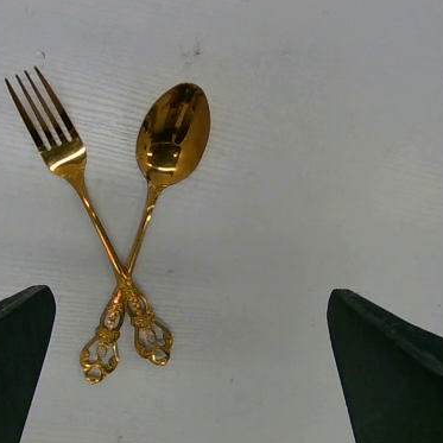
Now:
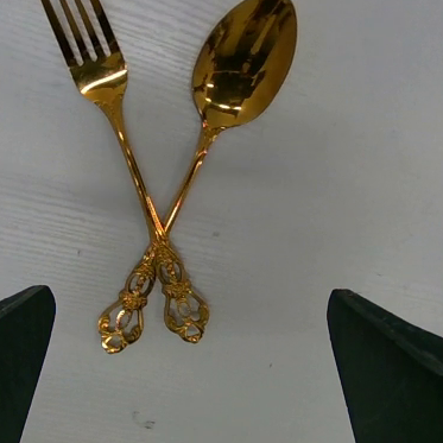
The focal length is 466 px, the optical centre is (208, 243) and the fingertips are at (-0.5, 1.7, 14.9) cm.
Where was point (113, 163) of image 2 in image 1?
[81, 223]
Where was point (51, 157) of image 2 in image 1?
[31, 223]
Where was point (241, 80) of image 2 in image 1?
[173, 148]
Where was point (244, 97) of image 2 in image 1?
[176, 161]
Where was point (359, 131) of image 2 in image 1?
[272, 177]
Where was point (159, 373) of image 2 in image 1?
[136, 397]
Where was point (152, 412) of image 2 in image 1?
[134, 436]
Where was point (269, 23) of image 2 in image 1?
[184, 106]
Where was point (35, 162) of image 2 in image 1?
[17, 228]
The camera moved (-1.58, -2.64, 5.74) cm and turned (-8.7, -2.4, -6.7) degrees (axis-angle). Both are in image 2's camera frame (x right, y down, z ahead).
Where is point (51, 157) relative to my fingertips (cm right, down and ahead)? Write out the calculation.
Same point in image 1: (31, 223)
Lens distortion: small
With the camera's turn undone = (31, 223) rotated by (8.7, 2.4, 6.7) degrees = (57, 132)
Shift in y = 132 - 157 = -25 px
Pixels from centre = 132 - 243 = -111 px
Depth = (focal length * move down - pixels from centre * move ahead) / shift = (466 * (-2.64) - (-111) * 5.74) / (-25) = (-1230.24 - (-637.14)) / (-25) = -593.1 / (-25) = 23.7 cm
Right of the camera = (x - centre x) * depth / focal length = (51 - 208) * 23.7 / 466 = -8.0 cm
Down from the camera = (y - centre y) * depth / focal length = (157 - 243) * 23.7 / 466 = -4.4 cm
From the fingertips = (right, down, depth) - fingertips = (-8.0, -4.4, 23.7) - (-0.5, 1.7, 14.9) = (-7.5, -6.1, 8.8) cm
Between the fingers? no
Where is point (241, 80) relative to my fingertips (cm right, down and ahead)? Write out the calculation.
Same point in image 1: (173, 148)
Lens distortion: small
With the camera's turn undone = (173, 148) rotated by (8.7, 2.4, 6.7) degrees = (208, 69)
Shift in x = 208 - 241 = -33 px
Pixels from centre = 208 - 208 = 0 px
Depth = (focal length * move right - pixels from centre * move ahead) / shift = (466 * (-1.58) - 0 * 5.74) / (-33) = (-736.28 - 0) / (-33) = -736.28 / (-33) = 22.3 cm
Right of the camera = (x - centre x) * depth / focal length = (241 - 208) * 22.3 / 466 = 1.6 cm
Down from the camera = (y - centre y) * depth / focal length = (80 - 243) * 22.3 / 466 = -7.8 cm
From the fingertips = (right, down, depth) - fingertips = (1.6, -7.8, 22.3) - (-0.5, 1.7, 14.9) = (2.1, -9.5, 7.4) cm
Between the fingers? no
